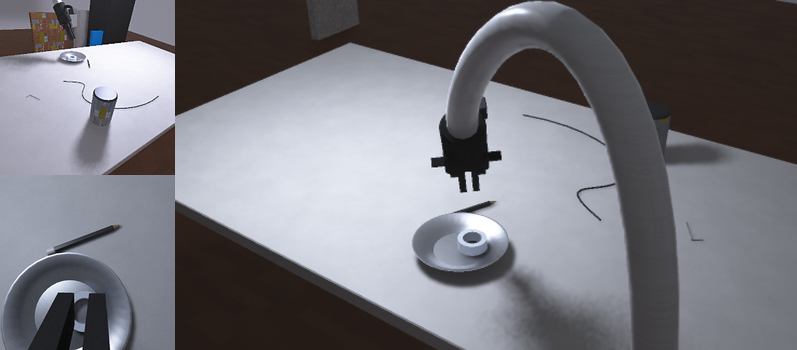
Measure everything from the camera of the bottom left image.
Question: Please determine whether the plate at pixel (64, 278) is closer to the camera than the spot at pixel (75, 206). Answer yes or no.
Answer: yes

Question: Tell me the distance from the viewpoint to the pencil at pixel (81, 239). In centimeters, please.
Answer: 25.8 cm from the camera.

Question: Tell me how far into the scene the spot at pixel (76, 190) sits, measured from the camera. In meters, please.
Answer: It's roughly 0.292 m from the lens.

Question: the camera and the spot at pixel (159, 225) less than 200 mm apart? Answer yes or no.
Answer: no

